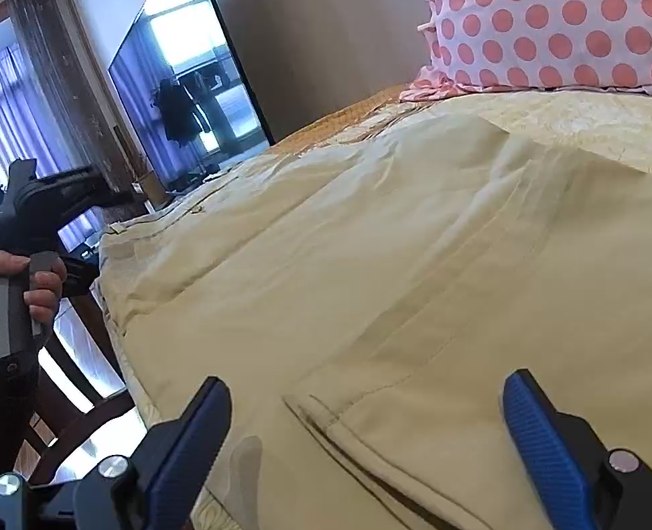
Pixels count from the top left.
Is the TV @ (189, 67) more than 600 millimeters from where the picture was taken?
yes

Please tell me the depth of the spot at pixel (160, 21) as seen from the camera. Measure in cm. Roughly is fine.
100 centimeters

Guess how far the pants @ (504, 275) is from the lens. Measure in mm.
163 millimeters

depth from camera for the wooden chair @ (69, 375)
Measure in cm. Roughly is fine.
63 centimeters

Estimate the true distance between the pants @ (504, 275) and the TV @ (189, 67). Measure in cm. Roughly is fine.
111 centimeters

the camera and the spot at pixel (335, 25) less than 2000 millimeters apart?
yes

